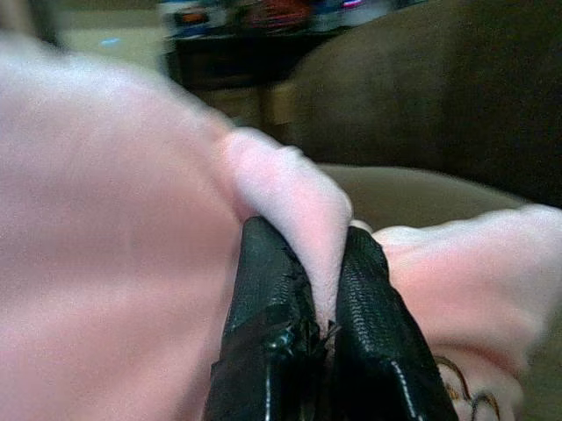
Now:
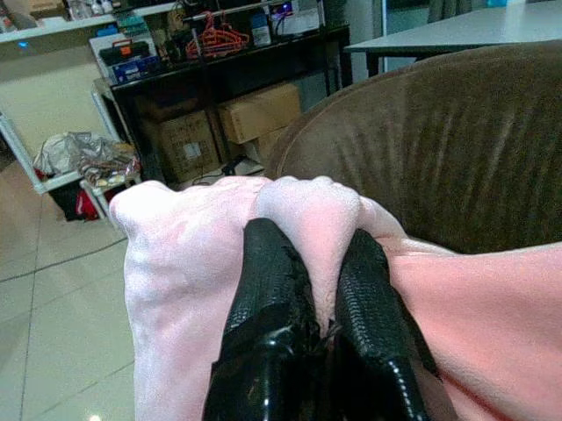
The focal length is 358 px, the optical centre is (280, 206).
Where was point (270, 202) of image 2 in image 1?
moved
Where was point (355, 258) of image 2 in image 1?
on the gripper
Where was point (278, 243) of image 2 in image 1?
on the gripper
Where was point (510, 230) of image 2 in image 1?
[553, 140]
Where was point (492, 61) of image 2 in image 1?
out of view
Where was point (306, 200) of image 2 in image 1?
moved
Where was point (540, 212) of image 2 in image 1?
out of view
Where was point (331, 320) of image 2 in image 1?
on the gripper
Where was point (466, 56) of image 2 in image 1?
out of view
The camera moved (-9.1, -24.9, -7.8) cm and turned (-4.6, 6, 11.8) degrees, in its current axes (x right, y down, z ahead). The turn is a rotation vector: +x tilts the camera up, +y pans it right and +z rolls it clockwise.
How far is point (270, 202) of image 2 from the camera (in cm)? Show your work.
In image 1: it moved, so can't triangulate
Depth by eye ≈ 9.0 cm
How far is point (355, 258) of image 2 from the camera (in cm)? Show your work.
In image 1: it moves with the camera, so can't triangulate
Depth by eye ≈ 7.0 cm
